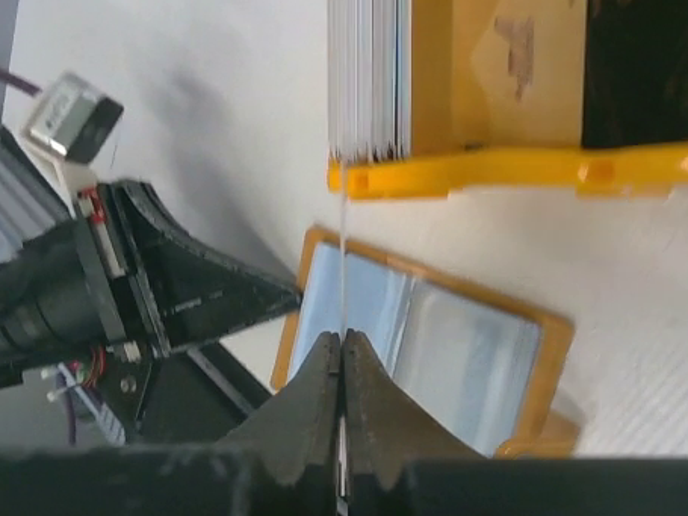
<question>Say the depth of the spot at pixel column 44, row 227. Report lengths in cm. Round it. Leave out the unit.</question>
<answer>55</answer>
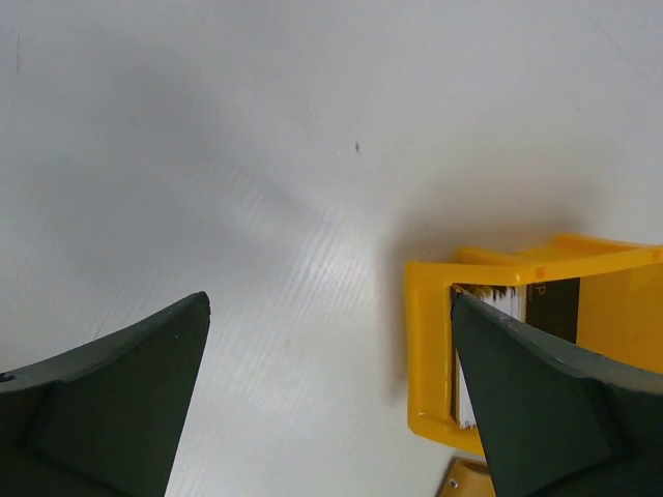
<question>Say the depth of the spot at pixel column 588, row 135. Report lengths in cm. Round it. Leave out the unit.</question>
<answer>30</answer>
